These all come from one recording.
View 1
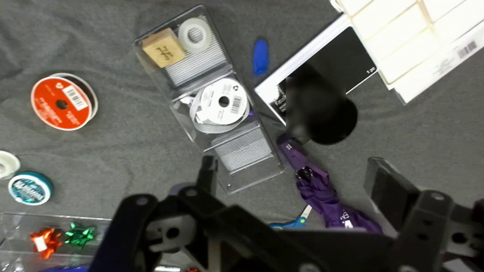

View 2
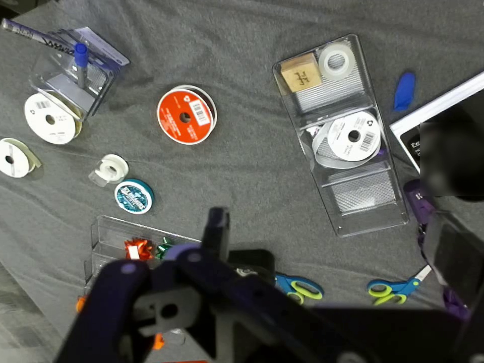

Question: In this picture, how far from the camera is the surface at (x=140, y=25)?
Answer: 610 millimetres

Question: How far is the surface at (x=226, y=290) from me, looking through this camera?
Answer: 92 millimetres

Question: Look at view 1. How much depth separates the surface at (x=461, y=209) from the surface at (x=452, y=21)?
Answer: 371 millimetres

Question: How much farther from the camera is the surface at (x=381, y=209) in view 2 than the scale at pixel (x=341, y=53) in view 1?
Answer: 196 millimetres

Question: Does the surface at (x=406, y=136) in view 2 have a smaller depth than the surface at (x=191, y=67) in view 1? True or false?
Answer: False

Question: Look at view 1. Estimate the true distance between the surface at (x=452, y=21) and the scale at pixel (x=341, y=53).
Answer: 200 millimetres

